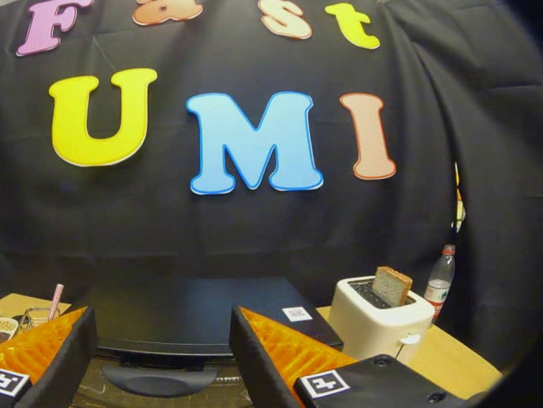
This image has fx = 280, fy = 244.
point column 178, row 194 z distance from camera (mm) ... 661
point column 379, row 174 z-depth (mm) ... 802
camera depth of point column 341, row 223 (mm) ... 779
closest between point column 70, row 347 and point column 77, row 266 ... point column 70, row 347
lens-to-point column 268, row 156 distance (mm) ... 708
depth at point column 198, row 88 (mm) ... 661
